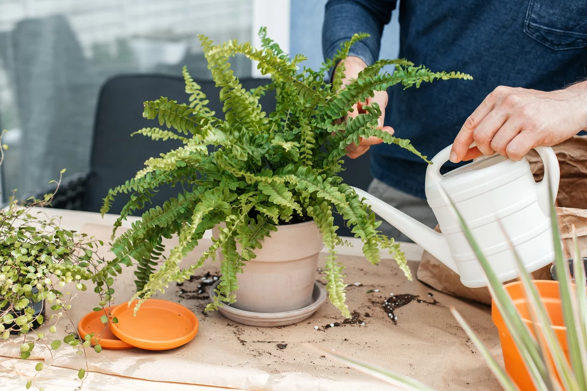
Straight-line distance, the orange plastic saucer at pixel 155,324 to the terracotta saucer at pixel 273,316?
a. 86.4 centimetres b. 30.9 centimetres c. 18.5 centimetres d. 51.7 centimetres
c

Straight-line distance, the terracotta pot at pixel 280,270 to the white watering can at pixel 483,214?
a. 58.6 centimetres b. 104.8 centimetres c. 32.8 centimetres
c

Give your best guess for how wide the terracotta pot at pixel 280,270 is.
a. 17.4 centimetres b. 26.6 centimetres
a

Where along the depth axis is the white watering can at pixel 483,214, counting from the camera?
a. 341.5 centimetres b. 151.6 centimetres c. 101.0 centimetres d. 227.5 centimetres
c

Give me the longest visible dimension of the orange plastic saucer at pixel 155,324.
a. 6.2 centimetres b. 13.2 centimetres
b

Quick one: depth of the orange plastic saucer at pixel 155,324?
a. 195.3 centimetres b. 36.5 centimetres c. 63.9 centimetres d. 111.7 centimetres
d

